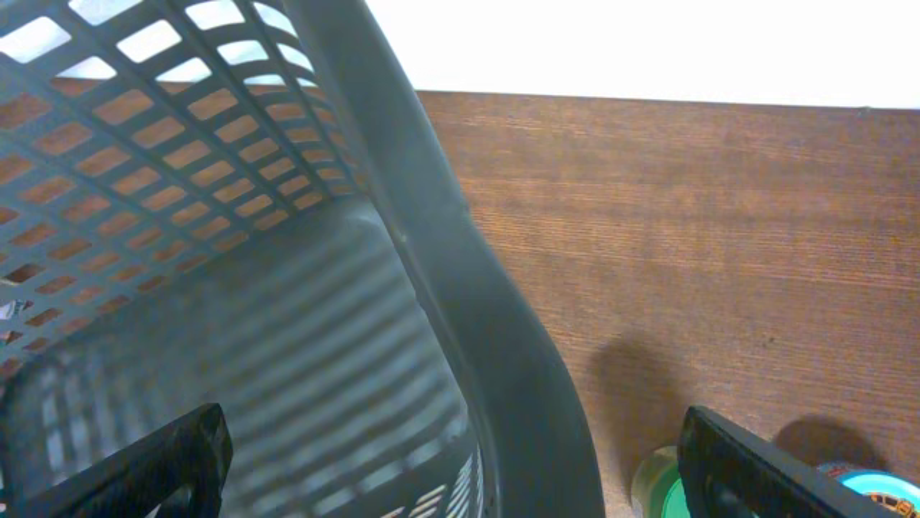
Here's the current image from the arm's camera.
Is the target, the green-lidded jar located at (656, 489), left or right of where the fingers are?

right

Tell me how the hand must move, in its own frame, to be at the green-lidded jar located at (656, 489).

right: 113 mm, down: 157 mm, forward: 113 mm

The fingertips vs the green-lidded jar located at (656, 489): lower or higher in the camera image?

higher

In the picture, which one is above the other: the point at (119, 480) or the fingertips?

the fingertips

